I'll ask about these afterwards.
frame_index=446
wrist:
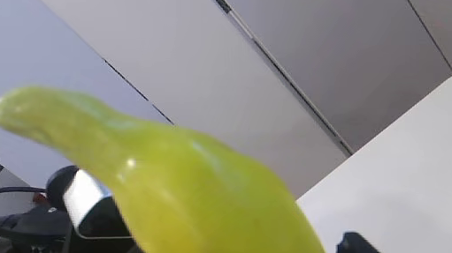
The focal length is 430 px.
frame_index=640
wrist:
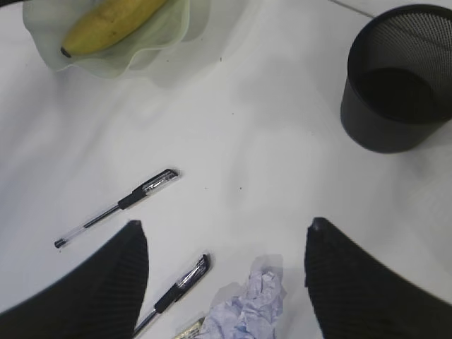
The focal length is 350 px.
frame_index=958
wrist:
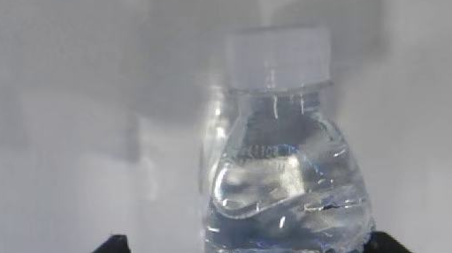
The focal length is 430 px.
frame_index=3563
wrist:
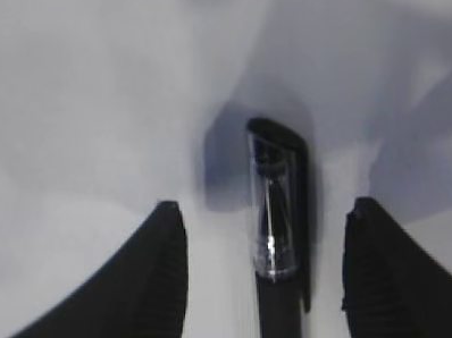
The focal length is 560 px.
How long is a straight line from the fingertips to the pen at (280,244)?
Approximately 0.009 m
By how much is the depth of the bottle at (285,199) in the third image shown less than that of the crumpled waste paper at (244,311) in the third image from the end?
0.136 m
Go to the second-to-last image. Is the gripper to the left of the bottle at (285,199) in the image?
Yes
